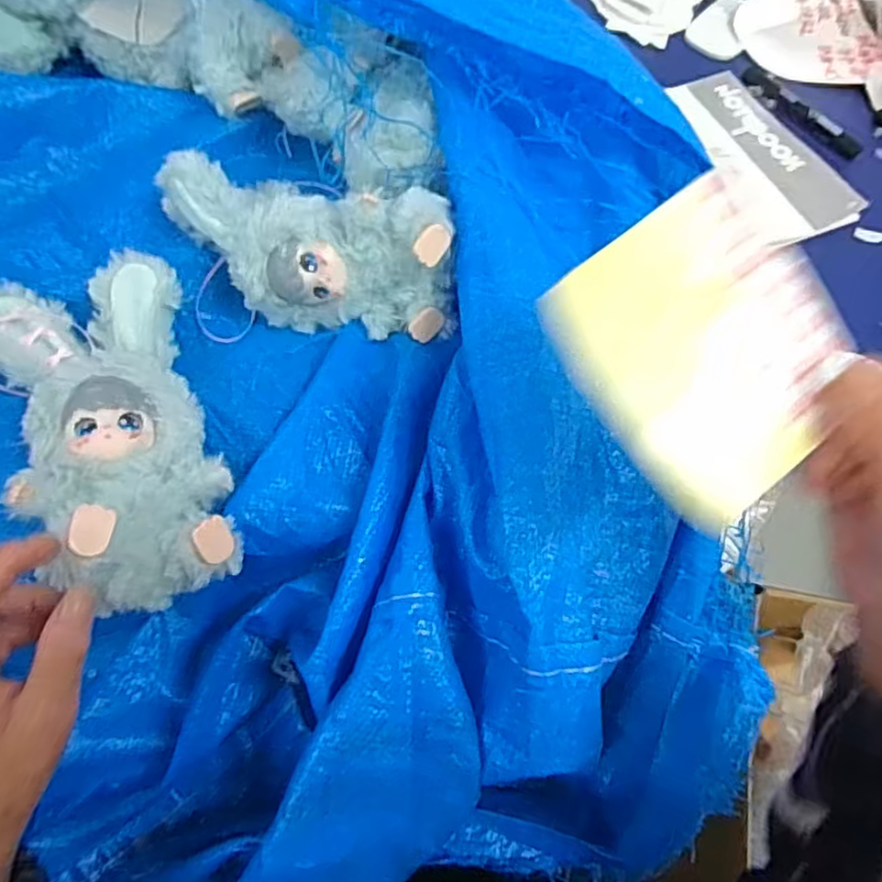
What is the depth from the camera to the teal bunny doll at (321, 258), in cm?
45.9
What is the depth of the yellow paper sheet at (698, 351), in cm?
28.1
